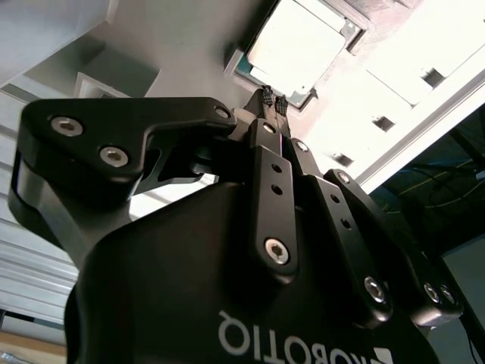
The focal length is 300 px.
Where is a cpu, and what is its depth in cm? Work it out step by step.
Location: (300, 48)
Opposite edges: (261, 30), (322, 73)
Apparent size = √((322 − 261)² + (73 − 30)²) = 75 px
True size ≈ 4.3 cm
Depth = focal length × true size ÷ apparent size = 300 × 4.3 ÷ 75 = 17.2 cm
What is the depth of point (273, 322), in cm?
6.7
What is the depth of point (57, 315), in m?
0.429
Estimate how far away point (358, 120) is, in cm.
21.3
